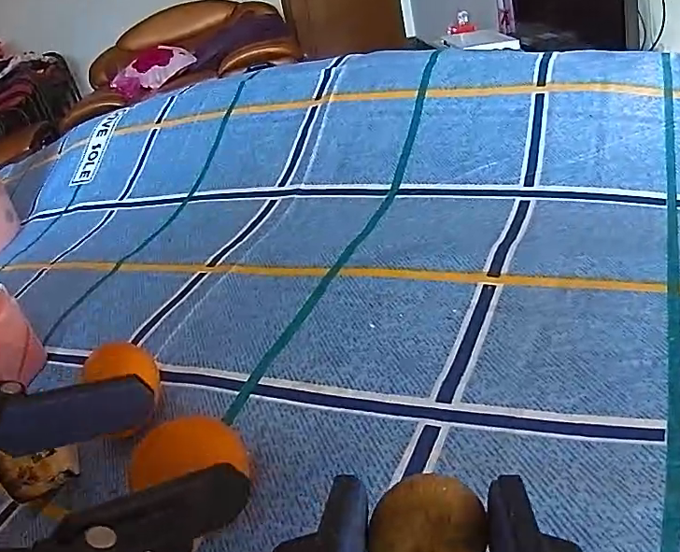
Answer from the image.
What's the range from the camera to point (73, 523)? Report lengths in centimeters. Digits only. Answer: 11.0
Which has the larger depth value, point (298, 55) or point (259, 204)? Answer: point (298, 55)
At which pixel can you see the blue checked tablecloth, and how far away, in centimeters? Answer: (603, 356), 18.7cm
